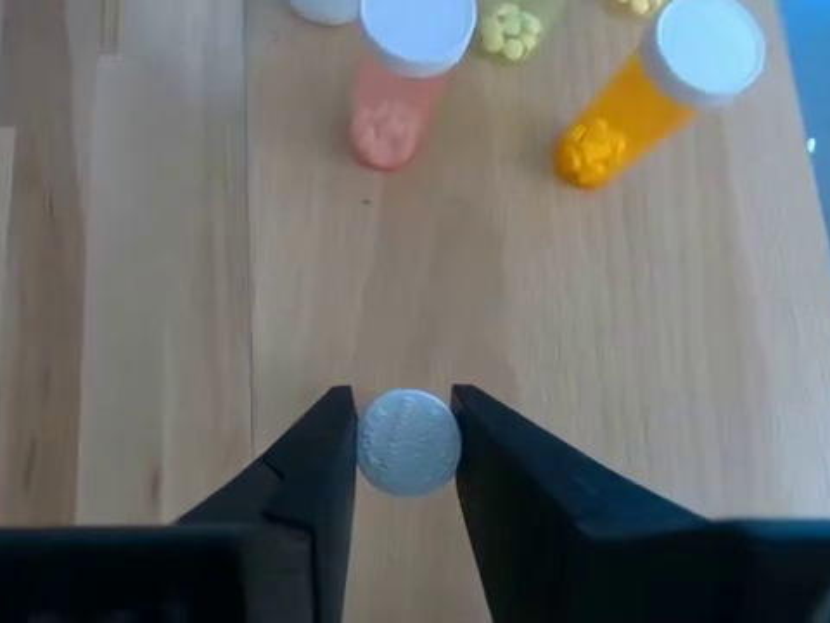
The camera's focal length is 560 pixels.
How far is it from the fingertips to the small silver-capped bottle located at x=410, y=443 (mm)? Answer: Around 13 millimeters, I'd say.
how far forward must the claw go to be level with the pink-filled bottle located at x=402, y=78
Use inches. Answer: Looks like 1.8 inches.
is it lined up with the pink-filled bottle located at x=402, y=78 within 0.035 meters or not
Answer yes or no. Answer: no
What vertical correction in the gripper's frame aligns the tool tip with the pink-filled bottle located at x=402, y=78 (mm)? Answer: Shift 61 millimeters up.
